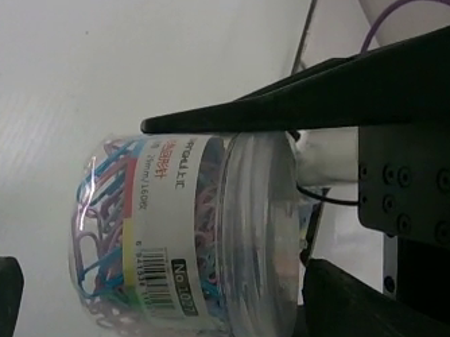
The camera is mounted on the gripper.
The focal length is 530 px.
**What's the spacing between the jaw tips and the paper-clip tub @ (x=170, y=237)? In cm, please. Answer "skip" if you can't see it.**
Roughly 2.9 centimetres.

